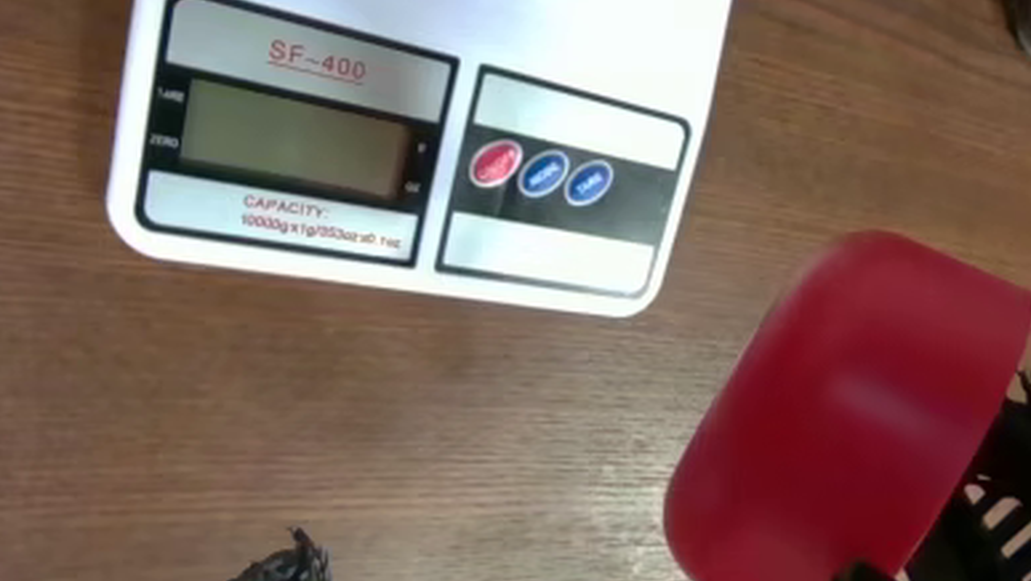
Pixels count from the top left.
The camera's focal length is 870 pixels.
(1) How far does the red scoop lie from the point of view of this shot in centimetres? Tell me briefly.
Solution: It's about 11.3 cm away.
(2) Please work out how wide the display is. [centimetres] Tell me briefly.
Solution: About 1.9 cm across.
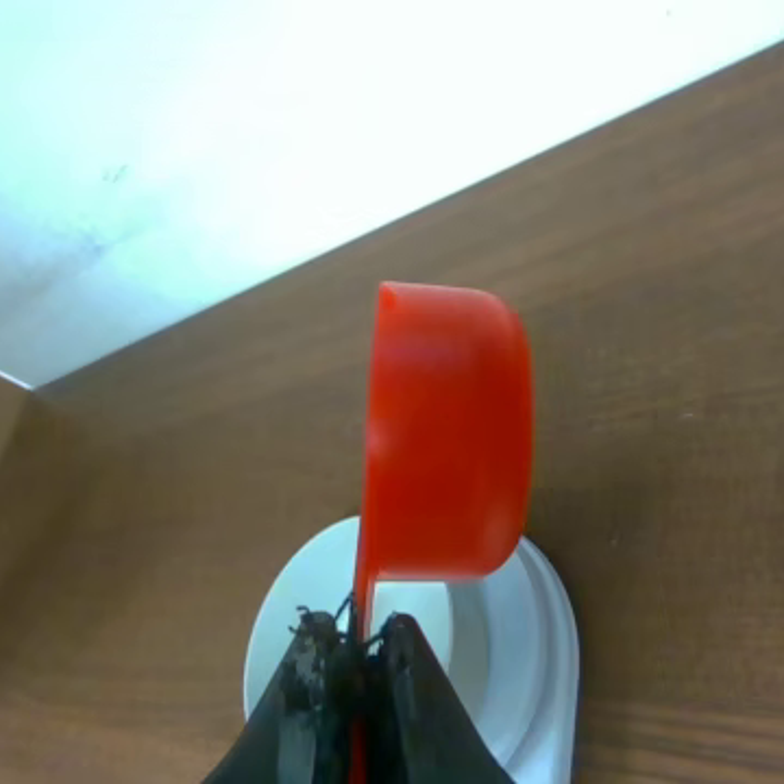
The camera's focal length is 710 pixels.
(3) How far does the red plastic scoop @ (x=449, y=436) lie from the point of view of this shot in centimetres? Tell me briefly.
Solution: It's about 10.2 cm away.
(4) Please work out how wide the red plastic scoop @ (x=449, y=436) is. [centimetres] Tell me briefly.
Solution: About 2.5 cm across.
